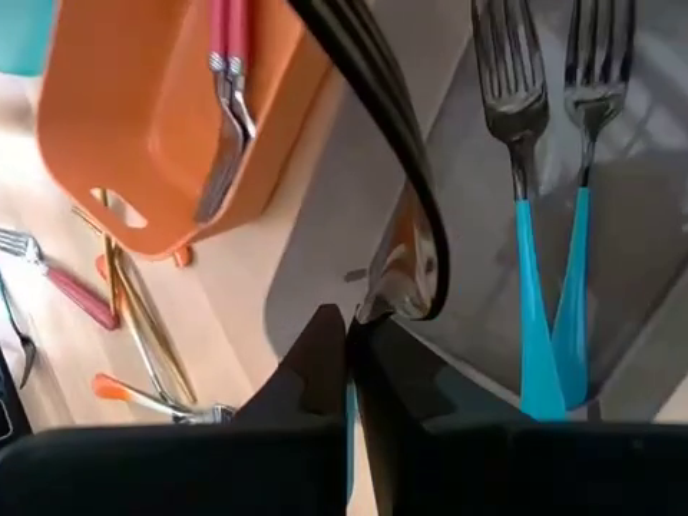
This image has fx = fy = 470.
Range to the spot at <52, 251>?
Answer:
41.3 cm or so.
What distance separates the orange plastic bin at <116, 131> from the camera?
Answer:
Around 29.5 cm.
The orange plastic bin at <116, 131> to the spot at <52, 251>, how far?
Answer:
I get 18.8 cm.
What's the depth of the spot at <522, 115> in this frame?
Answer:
It's 19.8 cm away.
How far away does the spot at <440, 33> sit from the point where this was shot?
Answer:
22.7 cm from the camera.
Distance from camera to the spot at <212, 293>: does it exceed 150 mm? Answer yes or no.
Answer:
Yes.
